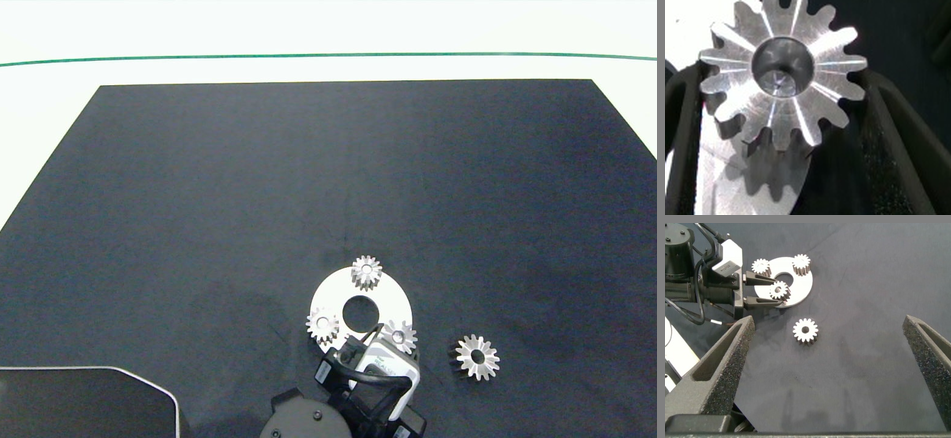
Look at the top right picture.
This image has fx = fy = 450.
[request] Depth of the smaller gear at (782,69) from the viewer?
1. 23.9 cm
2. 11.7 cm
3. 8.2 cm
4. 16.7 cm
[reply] 2
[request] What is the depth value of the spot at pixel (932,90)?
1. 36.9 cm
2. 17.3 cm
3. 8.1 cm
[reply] 2
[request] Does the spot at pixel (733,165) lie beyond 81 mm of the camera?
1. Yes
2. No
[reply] 1
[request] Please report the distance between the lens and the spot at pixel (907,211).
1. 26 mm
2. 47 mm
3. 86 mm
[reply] 3
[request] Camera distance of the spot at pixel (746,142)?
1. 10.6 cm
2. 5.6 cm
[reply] 1
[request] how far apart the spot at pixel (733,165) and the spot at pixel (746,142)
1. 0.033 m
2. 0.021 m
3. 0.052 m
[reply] 1
